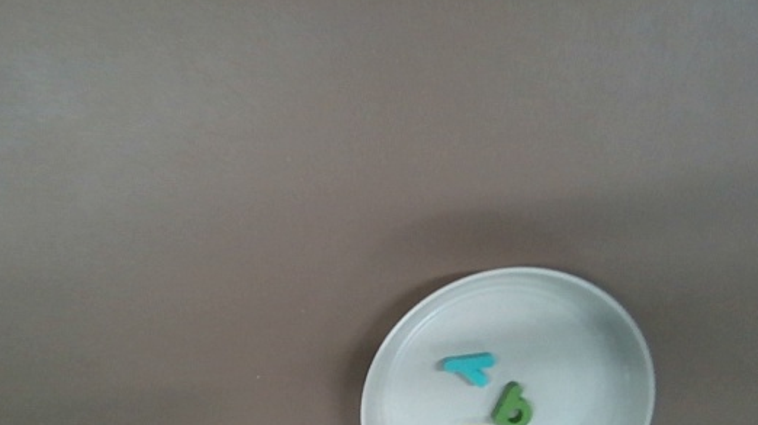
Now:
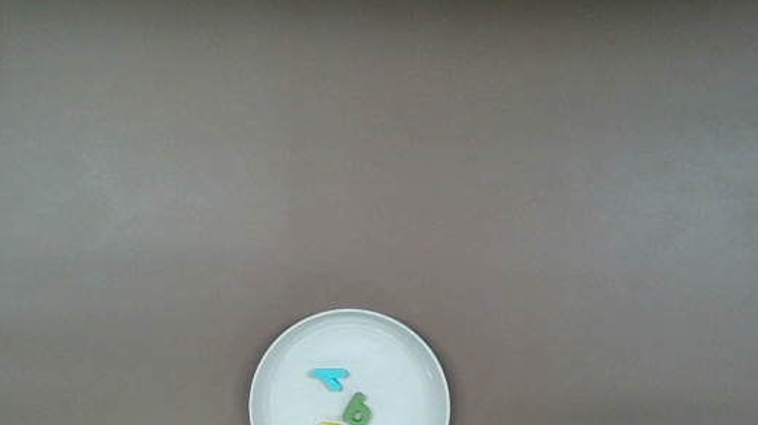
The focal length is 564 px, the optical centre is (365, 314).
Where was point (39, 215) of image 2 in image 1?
out of view
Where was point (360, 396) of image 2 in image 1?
[516, 387]
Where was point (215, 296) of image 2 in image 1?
[281, 270]
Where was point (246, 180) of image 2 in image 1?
[304, 73]
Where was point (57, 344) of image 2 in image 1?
[51, 371]
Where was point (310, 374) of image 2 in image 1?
[439, 366]
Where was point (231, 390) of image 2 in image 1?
[324, 403]
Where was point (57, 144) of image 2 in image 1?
out of view
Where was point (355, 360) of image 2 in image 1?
[504, 338]
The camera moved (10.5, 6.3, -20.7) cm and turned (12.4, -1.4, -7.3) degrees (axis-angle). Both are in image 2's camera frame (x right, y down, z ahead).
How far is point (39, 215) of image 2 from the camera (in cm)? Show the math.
In image 1: out of view, so can't triangulate
Estimated depth ≈ 57.2 cm
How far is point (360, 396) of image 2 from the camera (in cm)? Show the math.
In image 1: (516, 387)
Lens distortion: small
Corrected for the turn = (516, 387) rotated by (-12.4, 1.4, 7.3) degrees = (521, 539)
Disparity in x = 521 - 360 = 161 px
Pixels from centre = 521 - 365 = 156 px
Depth = (focal length · move right - pixels from centre · move ahead) / disparity = (564 · 10.5 - 156 · (-20.7)) / 161 = (5922 - (-3229.2)) / 161 = 9151.2 / 161 = 56.8 cm
